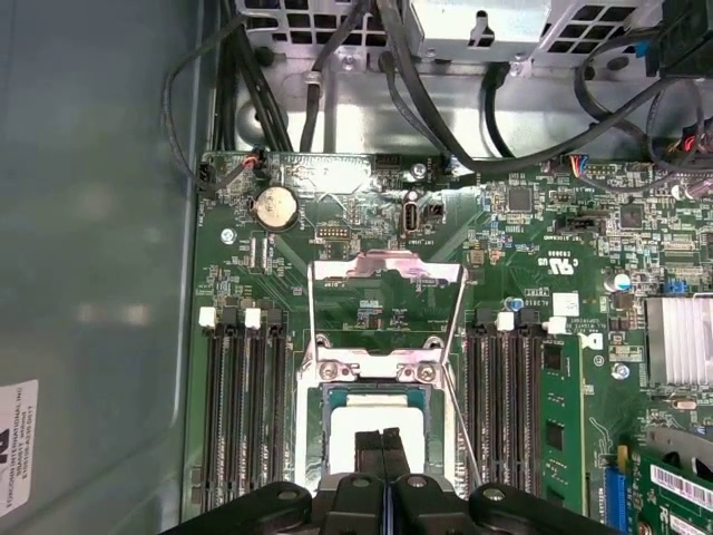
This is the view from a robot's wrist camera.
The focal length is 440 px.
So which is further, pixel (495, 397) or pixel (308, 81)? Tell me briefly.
Pixel (308, 81) is further.
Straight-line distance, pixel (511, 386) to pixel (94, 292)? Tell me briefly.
17.9 cm
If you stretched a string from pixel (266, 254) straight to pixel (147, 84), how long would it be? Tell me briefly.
8.9 cm
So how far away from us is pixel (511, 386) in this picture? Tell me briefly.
Depth: 21.0 cm.
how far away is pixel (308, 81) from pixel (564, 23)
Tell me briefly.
It's about 13.3 cm.
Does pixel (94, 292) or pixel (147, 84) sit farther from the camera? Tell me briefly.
That's pixel (147, 84).
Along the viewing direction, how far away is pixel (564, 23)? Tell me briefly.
Somewhere near 21.6 cm.
